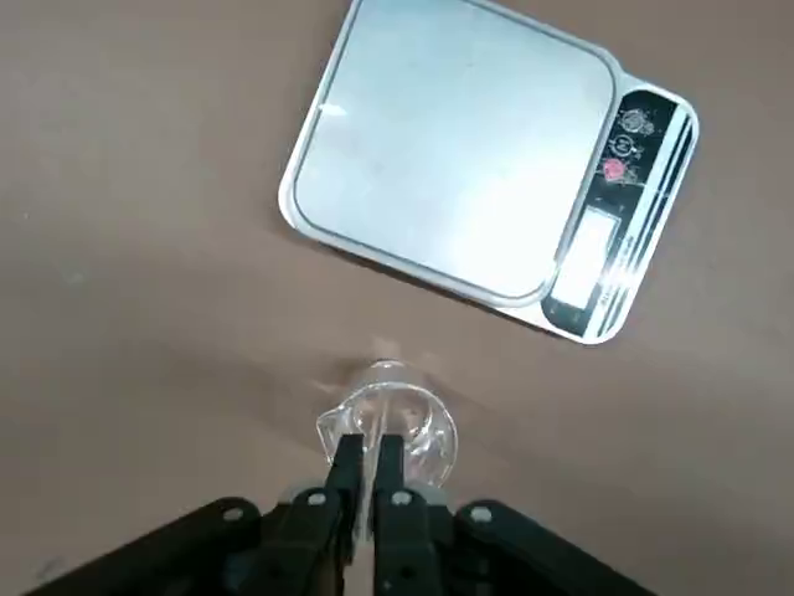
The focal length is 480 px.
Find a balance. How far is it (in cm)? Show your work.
Position in the image: (478, 157)
Opposite edges: (317, 87), (664, 224)
Apparent size = sqrt((664 - 317)^2 + (224 - 87)^2) = 373 px
Physical size: about 20.1 cm
Depth = focal length * physical size / apparent size = 480 * 20.1 / 373 = 25.9 cm
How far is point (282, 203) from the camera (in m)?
0.250
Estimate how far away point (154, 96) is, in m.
0.273
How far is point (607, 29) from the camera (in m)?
0.280
